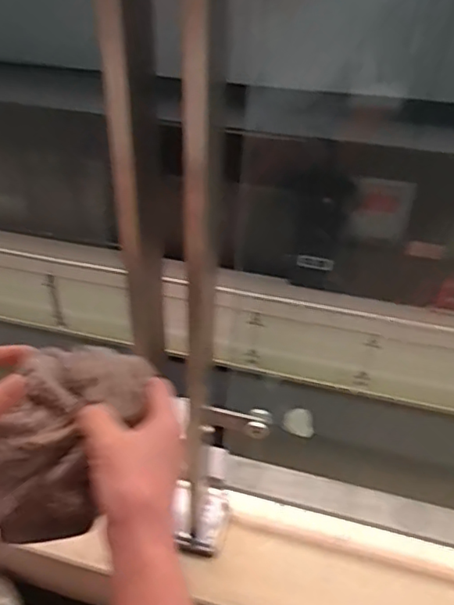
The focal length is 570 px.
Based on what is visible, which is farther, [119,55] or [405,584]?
[405,584]

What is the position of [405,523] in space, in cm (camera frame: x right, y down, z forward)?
(24.4, 30.5, 79.5)

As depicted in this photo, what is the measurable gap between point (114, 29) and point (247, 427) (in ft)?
1.449

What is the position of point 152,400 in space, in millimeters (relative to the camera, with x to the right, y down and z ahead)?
(-52, 69, 392)

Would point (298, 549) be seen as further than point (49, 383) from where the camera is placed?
Yes

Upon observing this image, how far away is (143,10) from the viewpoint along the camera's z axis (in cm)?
38.6

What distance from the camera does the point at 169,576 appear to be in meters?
0.311

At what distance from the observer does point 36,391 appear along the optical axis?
1.269ft

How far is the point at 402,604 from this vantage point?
2.381 feet

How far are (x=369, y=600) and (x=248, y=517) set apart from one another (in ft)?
0.593

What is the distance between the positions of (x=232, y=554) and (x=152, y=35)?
2.052 feet

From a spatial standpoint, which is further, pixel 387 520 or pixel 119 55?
pixel 387 520

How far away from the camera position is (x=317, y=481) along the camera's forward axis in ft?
2.776

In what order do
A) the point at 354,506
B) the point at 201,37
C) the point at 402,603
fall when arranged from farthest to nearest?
the point at 354,506 > the point at 402,603 > the point at 201,37

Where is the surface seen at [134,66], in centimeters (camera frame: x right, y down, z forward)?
(-6.8, -17.2, 41.9)

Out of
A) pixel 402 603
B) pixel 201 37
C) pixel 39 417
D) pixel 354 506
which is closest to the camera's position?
pixel 201 37

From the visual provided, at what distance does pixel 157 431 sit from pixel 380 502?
0.568 m

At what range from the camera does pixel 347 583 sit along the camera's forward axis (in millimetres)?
743

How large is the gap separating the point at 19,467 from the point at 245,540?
1.550 feet

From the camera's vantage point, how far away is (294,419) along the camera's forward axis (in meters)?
0.649

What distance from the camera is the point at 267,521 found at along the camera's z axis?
783 mm

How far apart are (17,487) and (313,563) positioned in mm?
516

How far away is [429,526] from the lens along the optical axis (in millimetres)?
796
